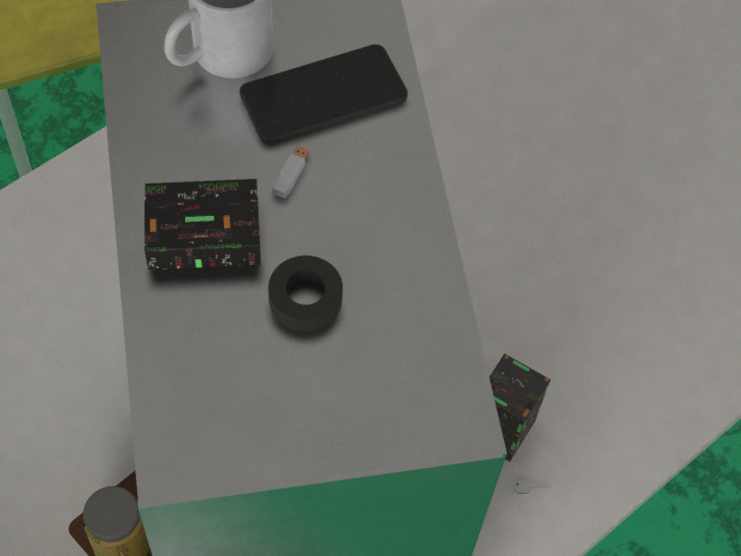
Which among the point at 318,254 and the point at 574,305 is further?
the point at 574,305

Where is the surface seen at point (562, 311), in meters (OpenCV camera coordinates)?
(0.262, 0.046, 1.807)

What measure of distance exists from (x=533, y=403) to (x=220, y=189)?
0.622m

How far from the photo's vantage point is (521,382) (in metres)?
1.609

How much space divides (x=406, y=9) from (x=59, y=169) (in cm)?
59.0

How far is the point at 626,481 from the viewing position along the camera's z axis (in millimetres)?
1688

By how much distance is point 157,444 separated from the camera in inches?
40.49

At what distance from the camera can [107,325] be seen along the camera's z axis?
1766mm

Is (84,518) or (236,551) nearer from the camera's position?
(236,551)

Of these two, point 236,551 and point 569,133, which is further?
point 569,133

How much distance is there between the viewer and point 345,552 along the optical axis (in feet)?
3.854

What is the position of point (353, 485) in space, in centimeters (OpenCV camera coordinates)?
(-1.3, 16.1, 103.4)

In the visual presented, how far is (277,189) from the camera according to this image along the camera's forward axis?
114.0cm

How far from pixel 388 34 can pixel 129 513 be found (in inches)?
25.15

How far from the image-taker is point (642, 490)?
66.23 inches

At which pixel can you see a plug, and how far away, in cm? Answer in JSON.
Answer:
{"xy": [290, 172], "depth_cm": 114.9}

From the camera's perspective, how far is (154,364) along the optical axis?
41.83 inches

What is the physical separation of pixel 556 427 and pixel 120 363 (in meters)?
0.574
